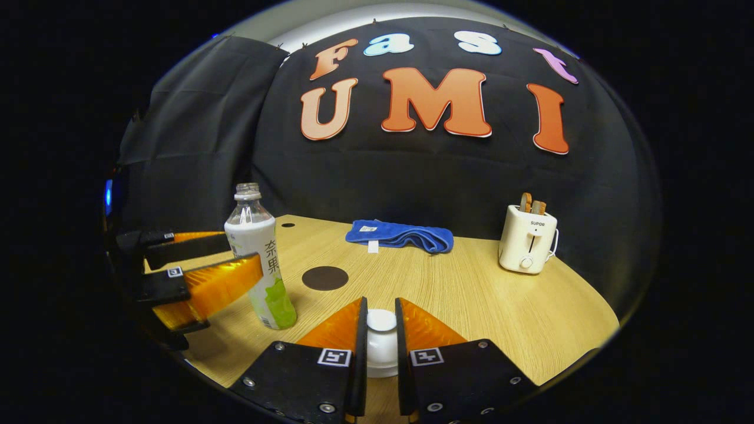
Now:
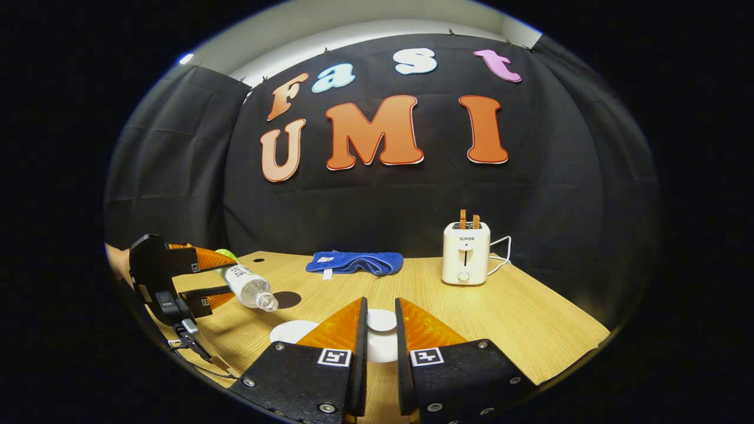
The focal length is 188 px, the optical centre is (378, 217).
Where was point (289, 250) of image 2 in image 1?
[324, 215]
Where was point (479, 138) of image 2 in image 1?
[544, 125]
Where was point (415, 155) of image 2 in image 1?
[483, 128]
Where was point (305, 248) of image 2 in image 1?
[343, 214]
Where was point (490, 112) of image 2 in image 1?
[555, 104]
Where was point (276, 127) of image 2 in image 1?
[321, 86]
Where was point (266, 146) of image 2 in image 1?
[308, 104]
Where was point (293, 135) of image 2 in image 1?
[342, 93]
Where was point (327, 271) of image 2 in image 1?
[373, 243]
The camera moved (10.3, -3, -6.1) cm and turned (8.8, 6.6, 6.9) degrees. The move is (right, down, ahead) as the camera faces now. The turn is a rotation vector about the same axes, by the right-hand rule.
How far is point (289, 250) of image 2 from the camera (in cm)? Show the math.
Same point in image 1: (324, 215)
Lens distortion: too large to triangulate
Estimated depth: about 77.2 cm
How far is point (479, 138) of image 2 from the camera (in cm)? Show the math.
Same point in image 1: (544, 125)
Lens distortion: too large to triangulate
Estimated depth: about 49.5 cm
